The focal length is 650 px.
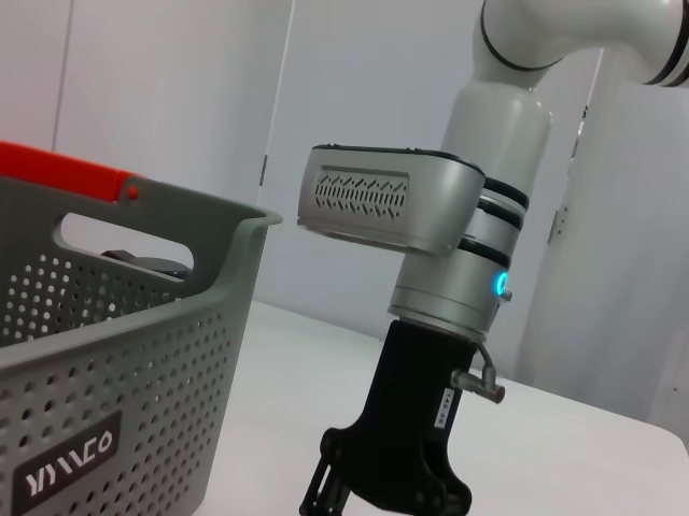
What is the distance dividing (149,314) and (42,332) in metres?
0.240

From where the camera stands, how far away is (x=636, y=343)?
0.860 metres

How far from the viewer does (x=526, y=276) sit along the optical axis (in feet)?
2.734

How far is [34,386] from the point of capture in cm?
22.6

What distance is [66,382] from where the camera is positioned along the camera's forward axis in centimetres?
24.1

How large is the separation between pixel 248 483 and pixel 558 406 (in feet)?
1.407

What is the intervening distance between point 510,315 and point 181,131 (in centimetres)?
46.5

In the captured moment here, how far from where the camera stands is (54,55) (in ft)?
1.733

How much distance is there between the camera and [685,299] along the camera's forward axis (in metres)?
0.847

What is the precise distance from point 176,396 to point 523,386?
1.862 ft

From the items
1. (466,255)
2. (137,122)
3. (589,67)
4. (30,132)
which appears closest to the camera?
(466,255)

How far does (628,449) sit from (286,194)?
1.674 ft

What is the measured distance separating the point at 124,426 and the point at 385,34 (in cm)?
67.5

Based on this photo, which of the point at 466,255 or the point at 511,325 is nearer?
the point at 466,255

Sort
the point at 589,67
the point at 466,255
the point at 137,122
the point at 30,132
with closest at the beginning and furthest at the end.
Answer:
the point at 466,255 < the point at 30,132 < the point at 137,122 < the point at 589,67

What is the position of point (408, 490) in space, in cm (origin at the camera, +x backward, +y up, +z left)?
(-33.6, -11.7, -3.6)

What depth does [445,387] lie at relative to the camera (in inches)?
13.52

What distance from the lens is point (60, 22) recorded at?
0.526m

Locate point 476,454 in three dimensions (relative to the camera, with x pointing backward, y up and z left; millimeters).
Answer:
(-578, -168, -121)

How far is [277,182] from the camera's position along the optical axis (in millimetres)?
892

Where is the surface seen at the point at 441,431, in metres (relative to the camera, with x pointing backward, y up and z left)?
(-0.345, -0.089, -0.054)

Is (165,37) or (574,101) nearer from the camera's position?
(165,37)

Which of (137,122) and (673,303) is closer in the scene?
(137,122)
